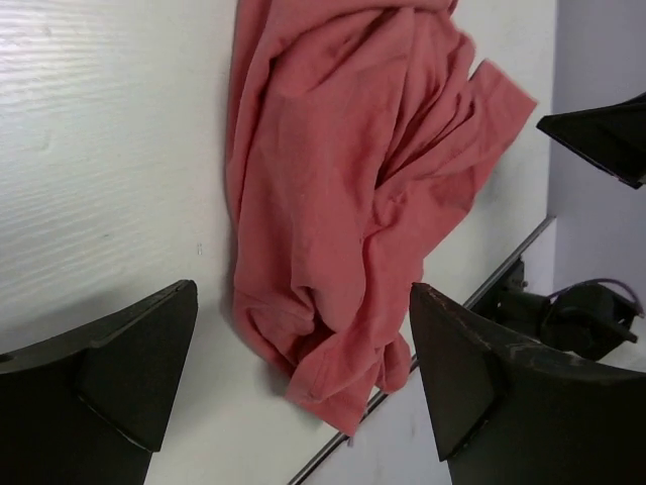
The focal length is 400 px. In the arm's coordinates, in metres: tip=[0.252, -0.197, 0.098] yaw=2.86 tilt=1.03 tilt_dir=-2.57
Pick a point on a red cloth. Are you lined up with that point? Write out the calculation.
Red cloth: at (366, 141)
Spot straight below the gripper: (188, 259)
Offset right in the image ≈ 0.087 m
Offset up in the image ≈ 0.060 m
Image right, in the arm's axes = (cos(yaw), sin(yaw)) = (cos(2.86), sin(2.86)) = (-0.961, 0.278)
Image up, in the arm's axes = (-sin(yaw), cos(yaw)) = (-0.278, -0.961)
Move = offset right × image right + offset up × image up = 0.087 × (-0.961, 0.278) + 0.060 × (-0.278, -0.961) = (-0.100, -0.033) m
New position = tip + move = (0.252, -0.197) + (-0.100, -0.033) = (0.152, -0.230) m
Distance to move = √((-0.100)² + (-0.033)²) = 0.105 m
Lined up (within 0.02 m)? 0.105 ≥ 0.02, so no
